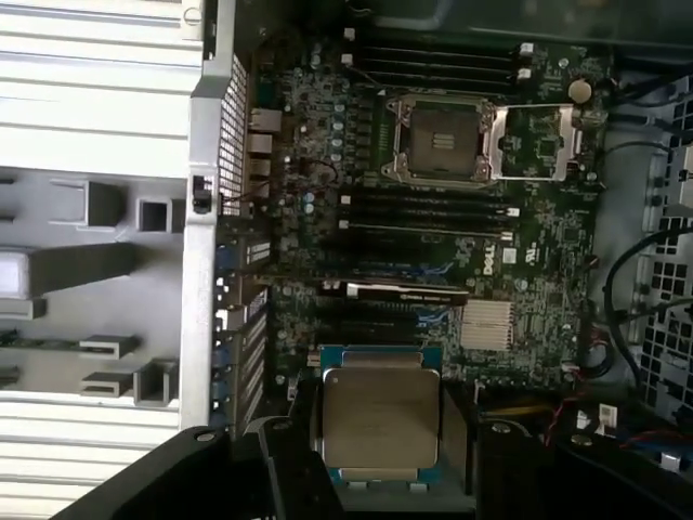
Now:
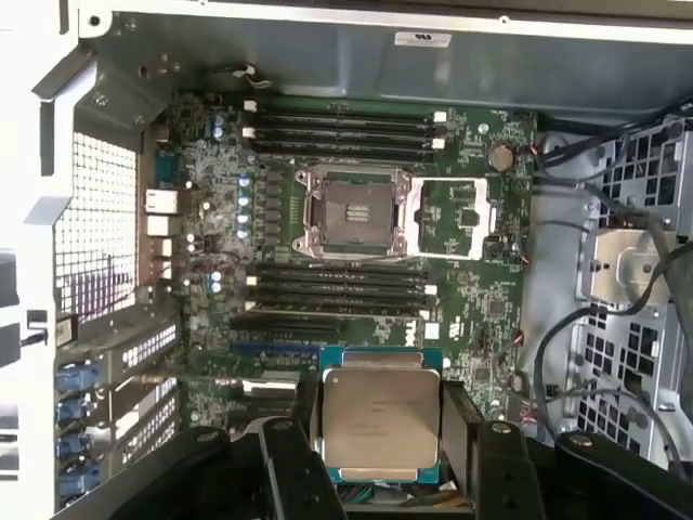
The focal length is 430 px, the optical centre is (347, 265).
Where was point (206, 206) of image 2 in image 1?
[303, 129]
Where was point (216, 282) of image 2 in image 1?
[309, 203]
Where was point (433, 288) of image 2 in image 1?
[516, 211]
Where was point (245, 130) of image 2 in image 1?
[344, 56]
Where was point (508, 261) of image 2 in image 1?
[583, 190]
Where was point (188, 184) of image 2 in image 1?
[287, 108]
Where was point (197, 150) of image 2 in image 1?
[293, 77]
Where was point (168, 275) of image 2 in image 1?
[265, 194]
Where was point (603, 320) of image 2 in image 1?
[673, 245]
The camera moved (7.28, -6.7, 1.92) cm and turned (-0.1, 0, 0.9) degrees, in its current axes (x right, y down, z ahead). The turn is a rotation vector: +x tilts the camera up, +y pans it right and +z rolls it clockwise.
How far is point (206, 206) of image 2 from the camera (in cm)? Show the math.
Same point in image 1: (303, 129)
Lens distortion: small
Corrected for the turn = (303, 129) rotated by (0.1, 0, -0.9) degrees = (301, 129)
Parallax in x = 301 - 206 = 95 px
Pixels from centre = 301 - 347 = -46 px
Depth = (focal length × move right - pixels from centre × move ahead) / parallax = (430 × 7.28 - (-46) × 1.92) / 95 = (3130.4 - (-88.32)) / 95 = 3218.72 / 95 = 33.9 cm
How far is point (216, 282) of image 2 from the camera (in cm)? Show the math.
Same point in image 1: (309, 203)
Lens distortion: small
Corrected for the turn = (309, 203) rotated by (0.1, 0, -0.9) degrees = (308, 203)
Parallax in x = 308 - 216 = 92 px
Pixels from centre = 308 - 347 = -39 px
Depth = (focal length × move right - pixels from centre × move ahead) / parallax = (430 × 7.28 - (-39) × 1.92) / 92 = (3130.4 - (-74.88)) / 92 = 3205.28 / 92 = 34.8 cm
